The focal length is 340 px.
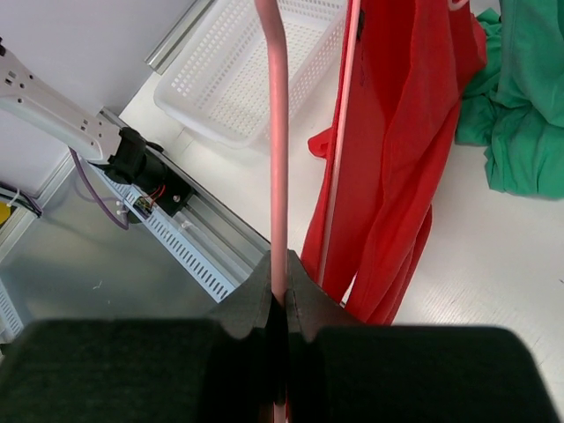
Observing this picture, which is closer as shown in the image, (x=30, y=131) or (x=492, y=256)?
(x=492, y=256)

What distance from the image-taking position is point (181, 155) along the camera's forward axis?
70.4 cm

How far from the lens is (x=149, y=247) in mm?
658

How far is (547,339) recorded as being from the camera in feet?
1.286

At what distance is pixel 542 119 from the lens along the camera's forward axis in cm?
40.4

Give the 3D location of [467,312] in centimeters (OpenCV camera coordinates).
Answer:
(23.3, 12.2, 43.0)

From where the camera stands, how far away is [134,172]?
594 mm

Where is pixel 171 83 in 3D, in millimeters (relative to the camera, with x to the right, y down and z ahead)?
(-208, -247, 637)

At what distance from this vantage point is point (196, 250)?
610mm

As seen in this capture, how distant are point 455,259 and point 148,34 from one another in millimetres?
817

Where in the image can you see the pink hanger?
[276,132]

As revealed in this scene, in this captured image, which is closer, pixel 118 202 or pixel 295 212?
pixel 295 212

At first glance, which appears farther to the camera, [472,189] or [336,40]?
[336,40]

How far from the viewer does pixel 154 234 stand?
661 mm

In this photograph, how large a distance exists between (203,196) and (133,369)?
629 mm

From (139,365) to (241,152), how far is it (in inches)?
24.83

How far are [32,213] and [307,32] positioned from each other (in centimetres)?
75.3

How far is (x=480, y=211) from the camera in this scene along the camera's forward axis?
460 mm
